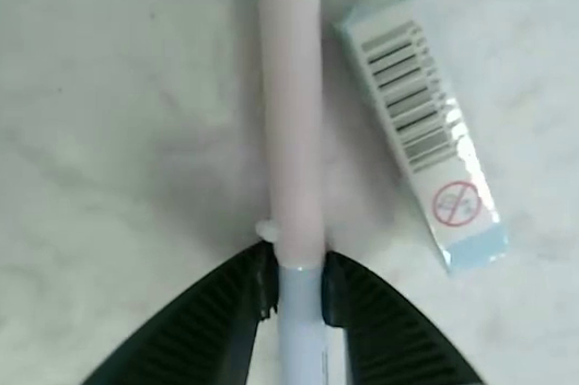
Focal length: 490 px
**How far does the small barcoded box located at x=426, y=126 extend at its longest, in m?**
Roughly 0.061m.

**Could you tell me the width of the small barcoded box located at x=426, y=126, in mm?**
Roughly 15mm.

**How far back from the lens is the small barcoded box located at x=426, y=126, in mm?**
Roughly 98mm.

